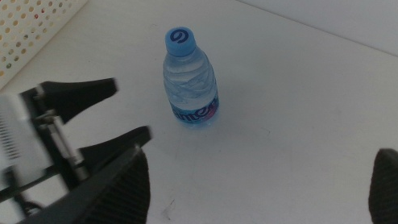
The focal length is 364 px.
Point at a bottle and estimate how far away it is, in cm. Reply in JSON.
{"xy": [190, 83], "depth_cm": 43.2}
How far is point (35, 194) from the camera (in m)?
0.461
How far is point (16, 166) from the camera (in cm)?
27.0
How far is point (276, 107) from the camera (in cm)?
53.2
